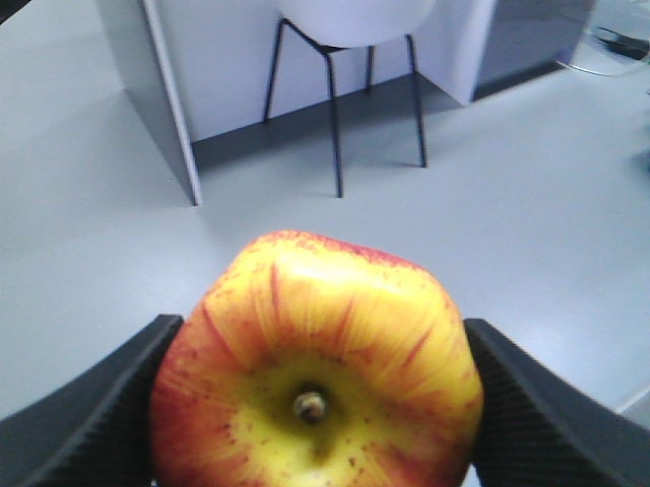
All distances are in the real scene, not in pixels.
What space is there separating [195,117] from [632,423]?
1861mm

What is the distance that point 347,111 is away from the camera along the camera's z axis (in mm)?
2047

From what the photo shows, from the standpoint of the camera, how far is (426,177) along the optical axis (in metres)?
1.789

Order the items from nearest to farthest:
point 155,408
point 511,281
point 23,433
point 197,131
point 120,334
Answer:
point 23,433 < point 155,408 < point 120,334 < point 511,281 < point 197,131

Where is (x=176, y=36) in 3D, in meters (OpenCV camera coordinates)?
(-0.465, -0.594, 1.571)

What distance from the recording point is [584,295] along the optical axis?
145.5 cm

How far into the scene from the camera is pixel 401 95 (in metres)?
2.124

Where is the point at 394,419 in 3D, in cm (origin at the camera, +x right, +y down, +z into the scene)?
(1.4, 3.9, 10.2)

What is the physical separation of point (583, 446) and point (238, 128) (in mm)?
1960

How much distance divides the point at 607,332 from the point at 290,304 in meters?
1.512

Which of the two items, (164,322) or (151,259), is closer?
(164,322)

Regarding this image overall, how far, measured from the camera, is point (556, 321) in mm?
1396

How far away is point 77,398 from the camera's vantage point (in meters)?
0.086

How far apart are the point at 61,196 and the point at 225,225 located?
1.882ft

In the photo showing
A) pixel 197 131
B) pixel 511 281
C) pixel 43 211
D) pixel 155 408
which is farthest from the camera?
pixel 197 131

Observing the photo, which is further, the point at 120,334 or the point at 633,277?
the point at 633,277

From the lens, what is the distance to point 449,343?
0.104 m

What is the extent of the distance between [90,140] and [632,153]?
2012 mm

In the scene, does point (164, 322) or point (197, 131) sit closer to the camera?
point (164, 322)

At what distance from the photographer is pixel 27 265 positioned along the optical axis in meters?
1.488

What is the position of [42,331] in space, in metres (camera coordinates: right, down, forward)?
(-0.755, 0.280, 1.346)

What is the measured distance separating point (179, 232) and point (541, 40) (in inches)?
64.80

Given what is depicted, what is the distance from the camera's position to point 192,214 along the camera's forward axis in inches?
64.43
